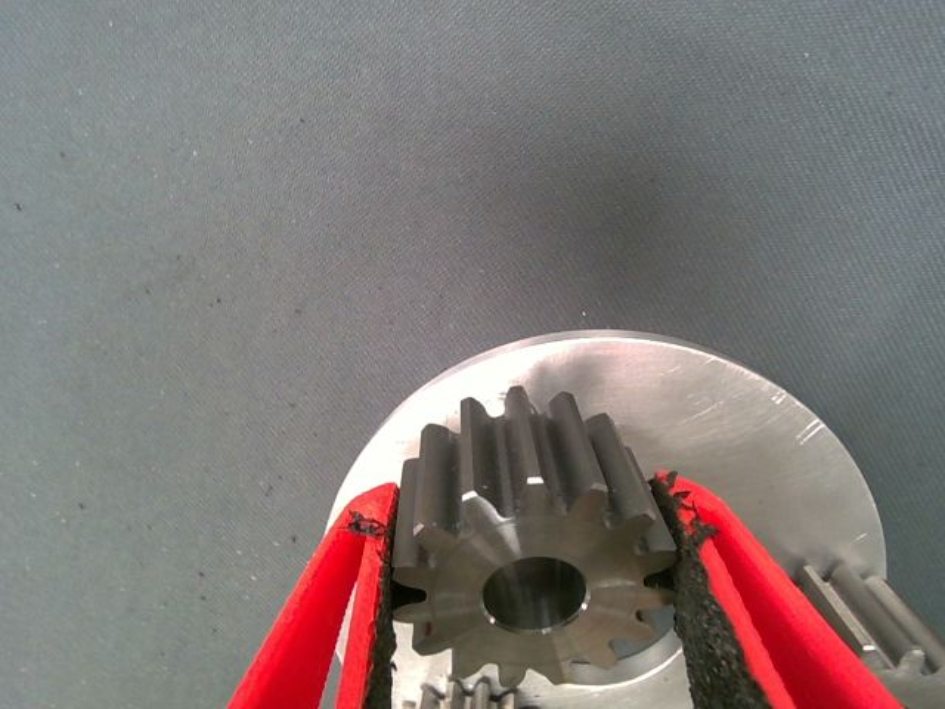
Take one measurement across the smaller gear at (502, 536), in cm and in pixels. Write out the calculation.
True span ≈ 3.9 cm
Edge pixels: (395, 538), (669, 534)
Span in the image = √((669 - 395)² + (538 - 534)²) = 274 px
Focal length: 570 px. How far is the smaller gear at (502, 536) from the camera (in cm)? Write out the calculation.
Distance from the camera = focal length × true span / span in the image = 570 × 3.9 / 274 = 8.1 cm
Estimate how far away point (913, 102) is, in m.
0.119
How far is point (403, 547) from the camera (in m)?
0.080
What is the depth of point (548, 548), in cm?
7.9
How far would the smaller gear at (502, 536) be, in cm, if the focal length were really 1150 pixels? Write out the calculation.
Distance from the camera = focal length × true span / span in the image = 1150 × 3.9 / 274 = 16.4 cm
